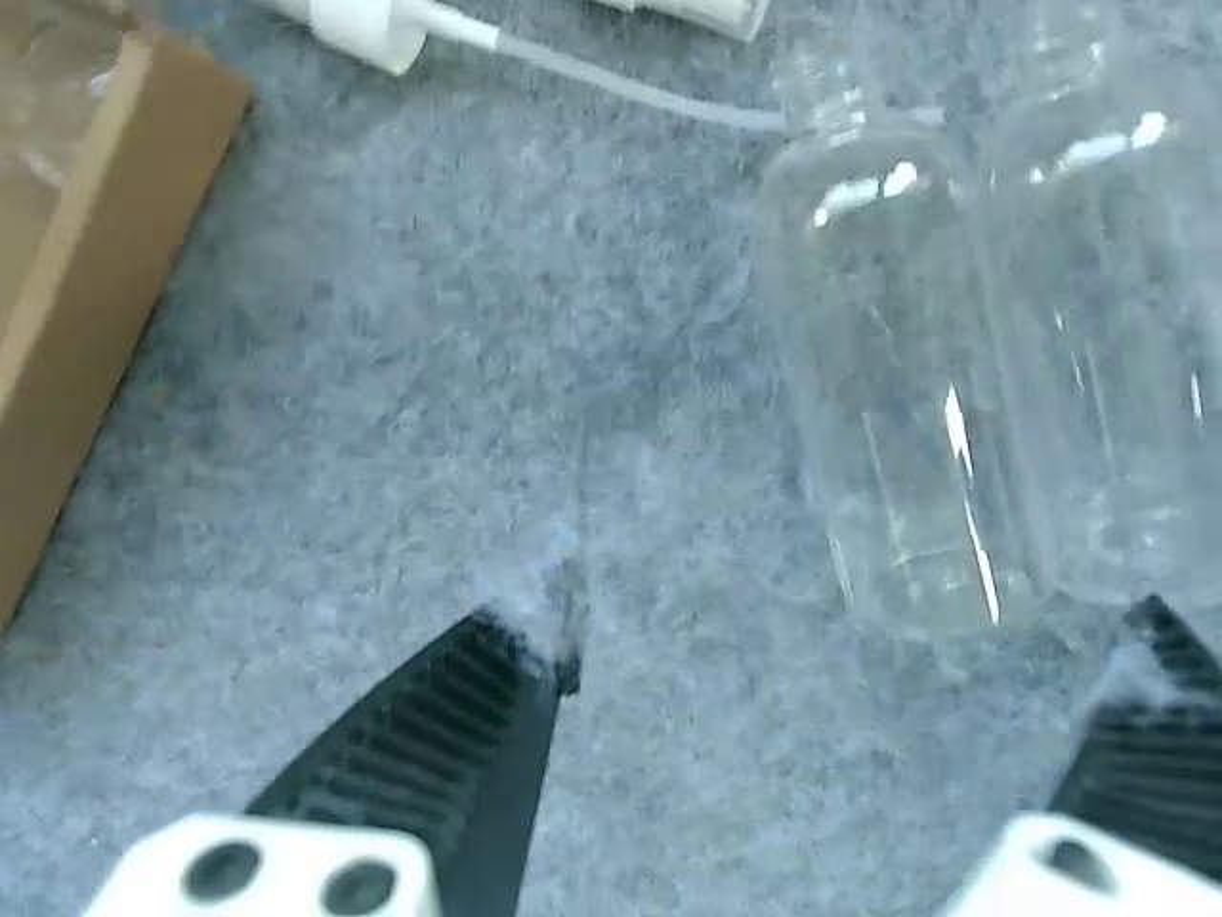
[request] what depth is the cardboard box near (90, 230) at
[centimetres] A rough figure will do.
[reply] 16 centimetres
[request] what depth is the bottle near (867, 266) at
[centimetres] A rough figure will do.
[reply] 18 centimetres
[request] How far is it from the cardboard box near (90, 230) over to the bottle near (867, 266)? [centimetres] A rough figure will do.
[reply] 15 centimetres
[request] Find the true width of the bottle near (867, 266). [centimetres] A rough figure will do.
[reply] 4 centimetres
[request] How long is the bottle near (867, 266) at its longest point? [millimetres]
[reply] 130 millimetres
